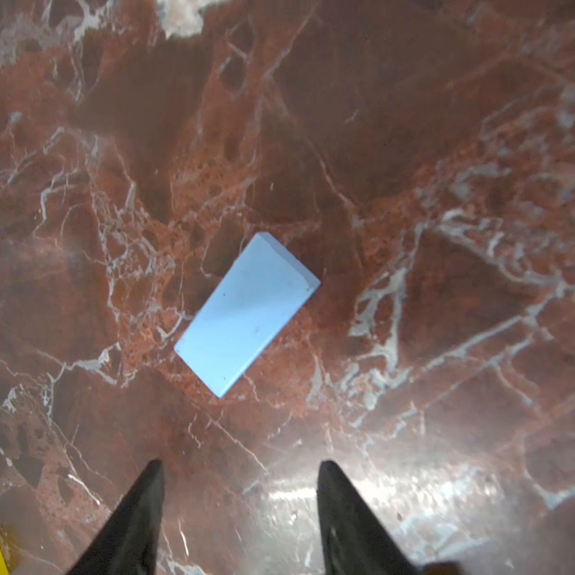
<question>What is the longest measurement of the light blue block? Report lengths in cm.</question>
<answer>6.2 centimeters</answer>
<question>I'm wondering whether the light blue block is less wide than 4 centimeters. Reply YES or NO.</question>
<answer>YES</answer>
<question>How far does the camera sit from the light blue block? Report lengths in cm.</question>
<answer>12.0 centimeters</answer>
